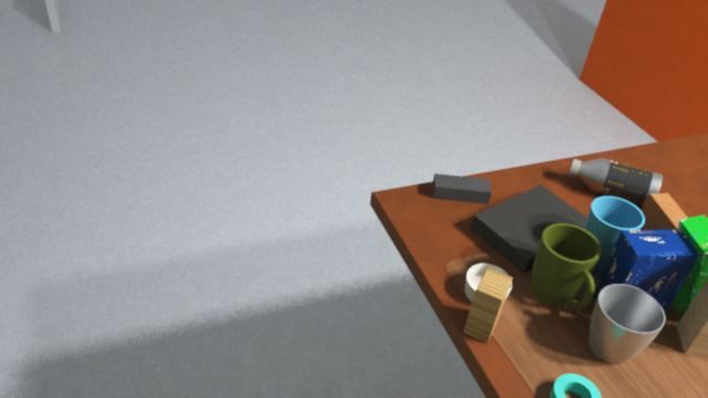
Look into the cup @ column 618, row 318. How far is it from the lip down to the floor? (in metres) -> 0.07
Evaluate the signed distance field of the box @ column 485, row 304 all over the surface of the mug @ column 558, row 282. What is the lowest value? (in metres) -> 0.07
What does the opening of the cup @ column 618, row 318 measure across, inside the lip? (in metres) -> 0.07
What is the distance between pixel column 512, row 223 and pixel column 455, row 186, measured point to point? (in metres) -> 0.12
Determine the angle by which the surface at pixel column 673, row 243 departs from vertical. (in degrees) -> 90
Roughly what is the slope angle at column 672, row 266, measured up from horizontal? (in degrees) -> 90
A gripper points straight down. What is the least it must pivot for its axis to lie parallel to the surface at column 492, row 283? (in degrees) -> 90
